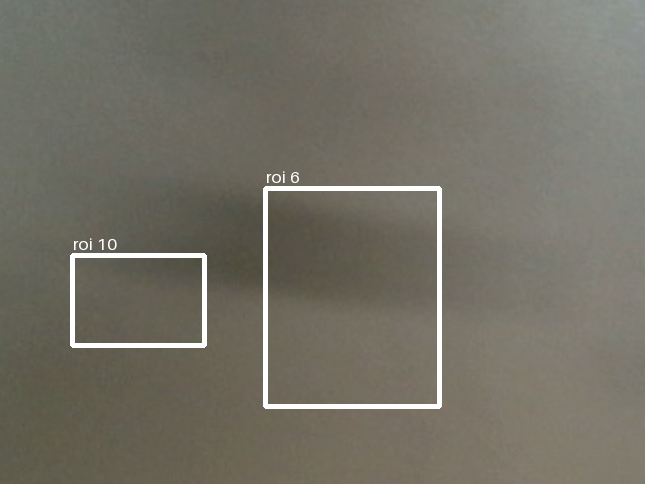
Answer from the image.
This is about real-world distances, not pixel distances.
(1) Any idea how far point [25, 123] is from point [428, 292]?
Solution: 17.8 cm
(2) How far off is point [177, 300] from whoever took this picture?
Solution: 34.0 cm
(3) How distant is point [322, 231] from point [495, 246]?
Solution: 7.0 cm
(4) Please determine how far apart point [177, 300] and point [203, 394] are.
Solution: 4.6 cm
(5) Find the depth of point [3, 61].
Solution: 32.1 cm
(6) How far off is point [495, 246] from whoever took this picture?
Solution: 30.7 cm
